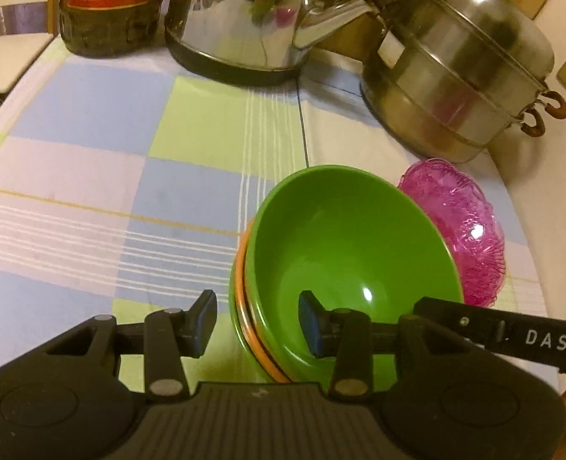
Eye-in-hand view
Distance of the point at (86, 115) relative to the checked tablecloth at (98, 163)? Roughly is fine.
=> ~8 cm
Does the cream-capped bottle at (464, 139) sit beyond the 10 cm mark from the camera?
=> This photo doesn't show any cream-capped bottle.
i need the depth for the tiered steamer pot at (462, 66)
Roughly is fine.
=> ~32 cm
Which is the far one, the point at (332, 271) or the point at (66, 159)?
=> the point at (66, 159)
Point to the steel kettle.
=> (250, 15)
